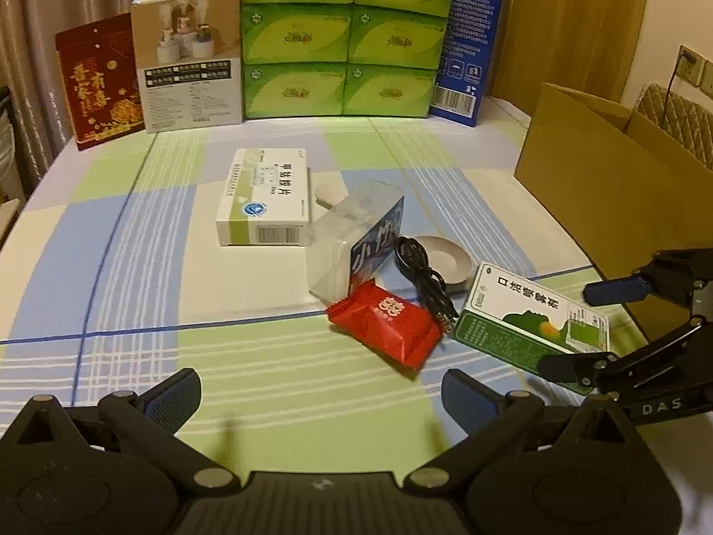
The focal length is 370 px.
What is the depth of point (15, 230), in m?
0.28
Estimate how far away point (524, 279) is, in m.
0.23
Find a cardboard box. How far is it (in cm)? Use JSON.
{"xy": [625, 189], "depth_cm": 23.5}
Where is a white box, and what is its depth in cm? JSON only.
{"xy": [264, 205], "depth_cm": 27.6}
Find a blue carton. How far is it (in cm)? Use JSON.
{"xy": [476, 4], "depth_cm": 35.6}
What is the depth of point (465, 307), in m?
0.22
